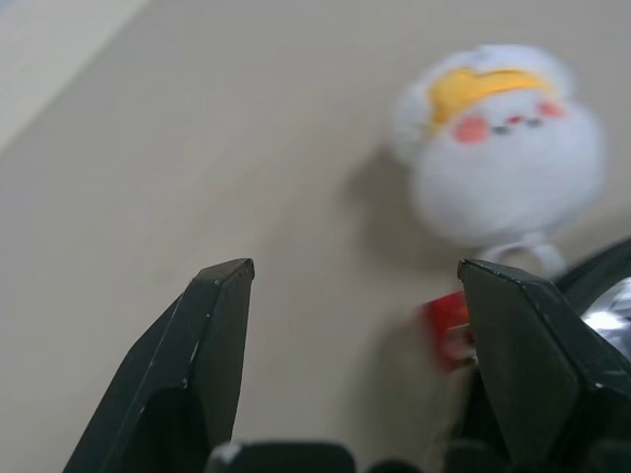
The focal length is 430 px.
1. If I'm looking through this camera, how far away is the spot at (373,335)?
About 5.5 inches.
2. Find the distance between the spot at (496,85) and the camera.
About 5.4 inches from the camera.
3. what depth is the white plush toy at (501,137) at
I'd say 5.0 inches.
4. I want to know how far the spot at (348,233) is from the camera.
Its depth is about 6.6 inches.
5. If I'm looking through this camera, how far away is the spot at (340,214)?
About 6.9 inches.
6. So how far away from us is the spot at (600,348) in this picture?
Maybe 2.5 inches.
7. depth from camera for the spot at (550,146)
It's about 4.9 inches away.
